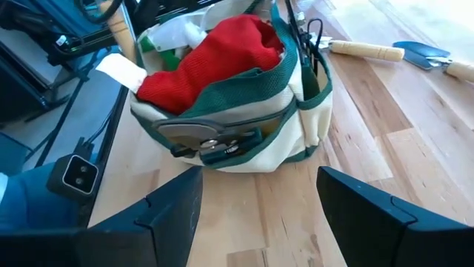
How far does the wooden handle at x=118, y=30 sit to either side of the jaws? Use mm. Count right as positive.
-127
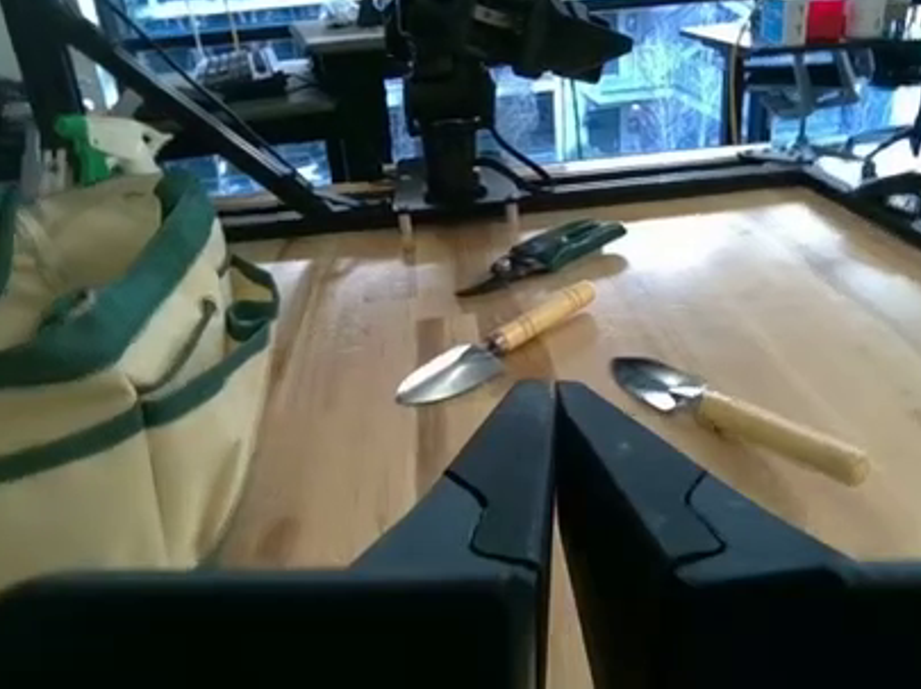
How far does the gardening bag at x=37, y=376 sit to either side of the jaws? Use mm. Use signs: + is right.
-155
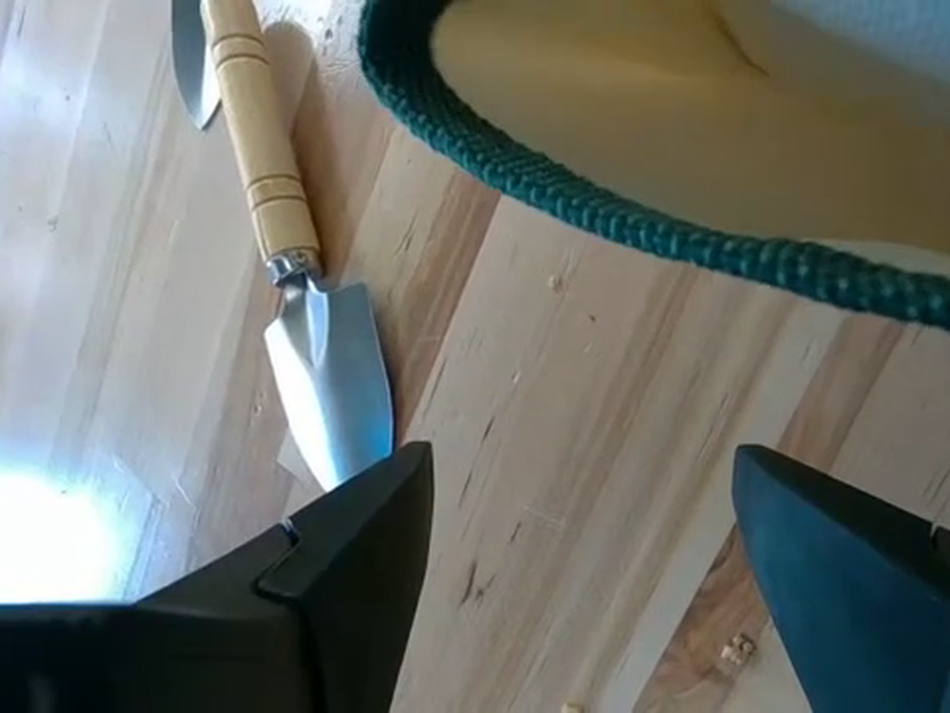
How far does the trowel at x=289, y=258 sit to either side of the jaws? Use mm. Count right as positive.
-80
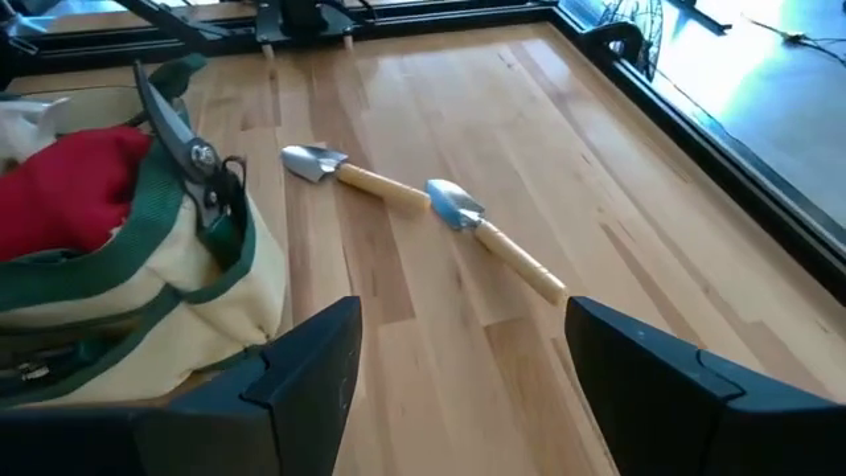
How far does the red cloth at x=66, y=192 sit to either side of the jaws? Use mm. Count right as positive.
-167
